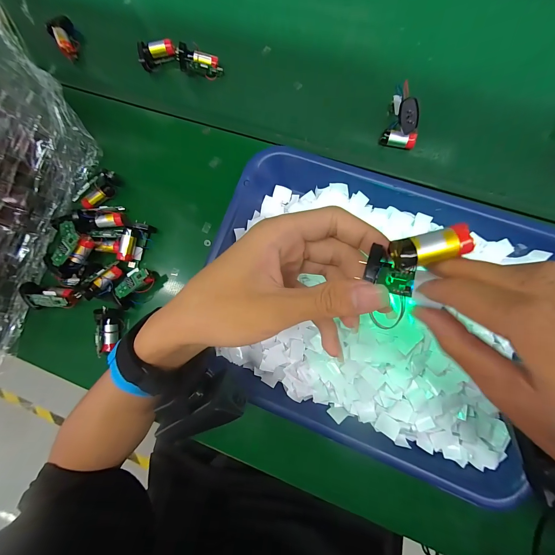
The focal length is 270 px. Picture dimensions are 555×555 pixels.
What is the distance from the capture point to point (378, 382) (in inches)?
9.75

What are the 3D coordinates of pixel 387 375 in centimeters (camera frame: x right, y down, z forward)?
(10.2, 9.1, 24.9)

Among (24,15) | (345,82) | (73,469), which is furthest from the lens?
(24,15)

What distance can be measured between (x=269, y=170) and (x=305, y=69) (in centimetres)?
15.2

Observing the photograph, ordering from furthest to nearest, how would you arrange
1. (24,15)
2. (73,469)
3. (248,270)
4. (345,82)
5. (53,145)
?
(24,15), (345,82), (53,145), (73,469), (248,270)

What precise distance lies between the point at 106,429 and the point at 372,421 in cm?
23.3

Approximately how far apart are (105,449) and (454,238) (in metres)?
0.308

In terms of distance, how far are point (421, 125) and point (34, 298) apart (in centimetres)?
47.4

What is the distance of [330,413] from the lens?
251 millimetres

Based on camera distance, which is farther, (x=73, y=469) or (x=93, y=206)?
(x=93, y=206)

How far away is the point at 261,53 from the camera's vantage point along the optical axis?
1.105 feet

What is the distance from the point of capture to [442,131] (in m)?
0.303

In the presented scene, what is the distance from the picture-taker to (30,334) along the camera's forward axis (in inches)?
12.36

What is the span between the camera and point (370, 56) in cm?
32.1

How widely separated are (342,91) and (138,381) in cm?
36.8

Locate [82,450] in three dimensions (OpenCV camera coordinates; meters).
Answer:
(-0.167, 0.148, 0.231)

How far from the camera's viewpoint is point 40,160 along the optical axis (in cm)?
28.3

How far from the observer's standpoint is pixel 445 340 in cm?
14.0

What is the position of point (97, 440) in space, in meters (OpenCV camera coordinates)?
(-0.153, 0.137, 0.228)

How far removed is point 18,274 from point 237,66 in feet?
1.187

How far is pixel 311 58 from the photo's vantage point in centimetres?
32.9

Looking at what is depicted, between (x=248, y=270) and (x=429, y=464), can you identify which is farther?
(x=429, y=464)

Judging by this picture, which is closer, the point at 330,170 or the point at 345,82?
the point at 330,170
